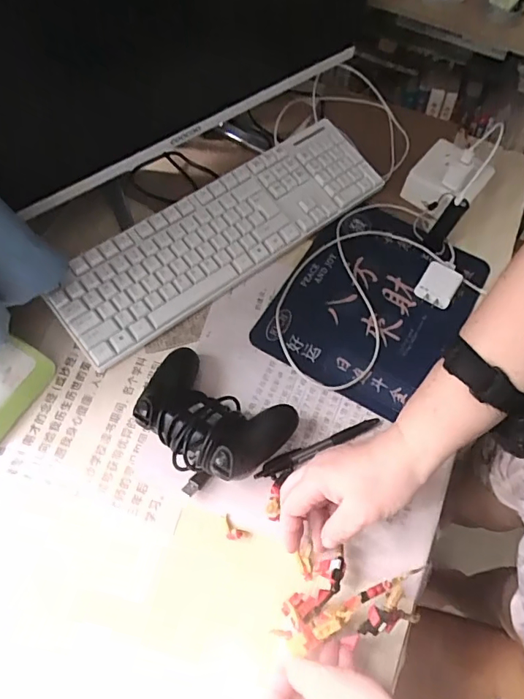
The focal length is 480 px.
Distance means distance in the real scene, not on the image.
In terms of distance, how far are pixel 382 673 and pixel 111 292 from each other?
44.5 cm

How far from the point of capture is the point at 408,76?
2.579 ft

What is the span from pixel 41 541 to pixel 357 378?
35.5 centimetres

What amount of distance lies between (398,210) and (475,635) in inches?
25.12

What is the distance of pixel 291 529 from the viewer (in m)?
0.41

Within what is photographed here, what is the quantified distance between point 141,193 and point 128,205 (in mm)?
30

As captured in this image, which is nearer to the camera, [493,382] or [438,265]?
[493,382]

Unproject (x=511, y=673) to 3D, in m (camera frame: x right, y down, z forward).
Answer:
(0.362, 0.470, 0.687)

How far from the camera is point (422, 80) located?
0.77 metres

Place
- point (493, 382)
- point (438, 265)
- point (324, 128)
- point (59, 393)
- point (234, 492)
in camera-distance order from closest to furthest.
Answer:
point (493, 382), point (234, 492), point (59, 393), point (438, 265), point (324, 128)

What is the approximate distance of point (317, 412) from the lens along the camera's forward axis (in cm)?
51.6

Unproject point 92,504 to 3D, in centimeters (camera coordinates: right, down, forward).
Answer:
(-16.3, 14.9, 47.0)

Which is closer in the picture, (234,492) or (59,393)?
(234,492)

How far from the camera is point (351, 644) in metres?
0.38

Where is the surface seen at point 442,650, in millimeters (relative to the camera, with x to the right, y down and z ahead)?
(271, 451, 714)

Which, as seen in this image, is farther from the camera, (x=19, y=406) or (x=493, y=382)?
(x=19, y=406)

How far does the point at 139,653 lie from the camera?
0.43 meters

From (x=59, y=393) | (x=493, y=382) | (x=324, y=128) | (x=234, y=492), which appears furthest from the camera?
(x=324, y=128)

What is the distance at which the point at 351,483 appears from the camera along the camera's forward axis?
0.37 m

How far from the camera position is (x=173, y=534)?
0.46 meters

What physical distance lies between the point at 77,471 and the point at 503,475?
0.48 meters

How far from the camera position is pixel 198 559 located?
1.486 ft

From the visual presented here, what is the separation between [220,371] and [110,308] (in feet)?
0.44
